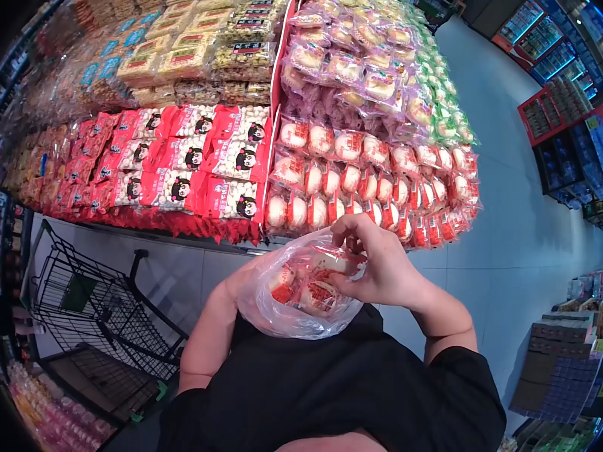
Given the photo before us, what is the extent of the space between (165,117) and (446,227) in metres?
0.666

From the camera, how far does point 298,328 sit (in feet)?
0.802

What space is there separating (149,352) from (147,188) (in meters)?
1.021

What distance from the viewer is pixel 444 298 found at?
0.937 ft

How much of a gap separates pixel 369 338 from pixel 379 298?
8.1cm

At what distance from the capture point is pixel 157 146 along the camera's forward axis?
1.166 feet

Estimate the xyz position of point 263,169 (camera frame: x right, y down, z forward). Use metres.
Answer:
(-0.067, -0.099, 0.392)

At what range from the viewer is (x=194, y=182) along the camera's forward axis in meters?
0.364

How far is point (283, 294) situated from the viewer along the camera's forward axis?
369 millimetres

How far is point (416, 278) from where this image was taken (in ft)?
0.842

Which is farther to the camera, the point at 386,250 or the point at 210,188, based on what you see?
the point at 210,188

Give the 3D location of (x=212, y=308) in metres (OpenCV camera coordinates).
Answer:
(-0.153, 0.139, 0.355)

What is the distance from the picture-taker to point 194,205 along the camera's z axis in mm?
359

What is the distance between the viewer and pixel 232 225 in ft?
1.456

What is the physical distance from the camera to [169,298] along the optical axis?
1343mm

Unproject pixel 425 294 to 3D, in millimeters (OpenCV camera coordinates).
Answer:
(161, 91, 262)

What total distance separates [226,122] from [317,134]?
0.188m

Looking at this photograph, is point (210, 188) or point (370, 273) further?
point (210, 188)

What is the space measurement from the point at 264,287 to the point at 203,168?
24.0cm

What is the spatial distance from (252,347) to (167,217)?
12.68 inches
